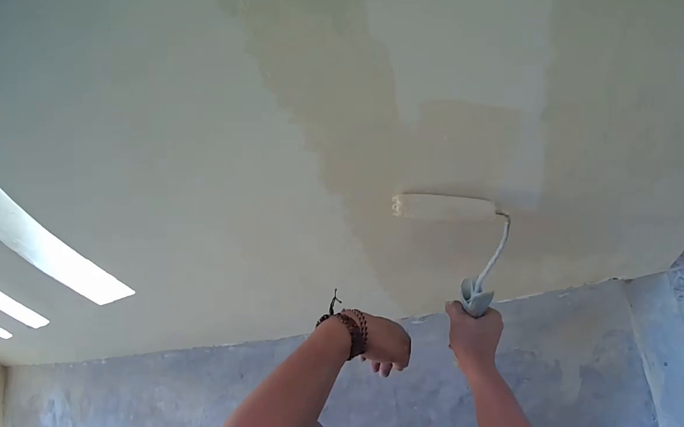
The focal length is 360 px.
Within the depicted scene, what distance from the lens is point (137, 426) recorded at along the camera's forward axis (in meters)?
0.739

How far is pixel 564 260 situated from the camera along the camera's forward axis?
0.512 metres

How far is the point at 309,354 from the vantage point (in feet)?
1.080

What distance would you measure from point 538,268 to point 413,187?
313 mm

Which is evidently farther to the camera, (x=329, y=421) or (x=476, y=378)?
(x=329, y=421)

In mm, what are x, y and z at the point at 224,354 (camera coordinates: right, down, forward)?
(-287, 308, 764)

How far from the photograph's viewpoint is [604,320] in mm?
537

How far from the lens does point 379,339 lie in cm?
37.2

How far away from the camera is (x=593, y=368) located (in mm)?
495

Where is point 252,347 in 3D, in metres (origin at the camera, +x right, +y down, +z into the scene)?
(-0.212, 0.287, 0.754)

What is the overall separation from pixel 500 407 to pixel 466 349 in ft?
0.276

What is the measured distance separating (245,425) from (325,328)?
5.21 inches

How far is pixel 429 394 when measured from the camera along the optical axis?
1.915ft

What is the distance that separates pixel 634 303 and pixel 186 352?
104.9 centimetres

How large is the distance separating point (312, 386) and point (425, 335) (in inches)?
15.34

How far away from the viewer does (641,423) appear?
1.285 feet

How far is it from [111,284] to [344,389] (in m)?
0.494

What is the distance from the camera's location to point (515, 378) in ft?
1.796

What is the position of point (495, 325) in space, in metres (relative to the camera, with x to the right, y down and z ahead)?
(0.195, 0.144, 0.417)
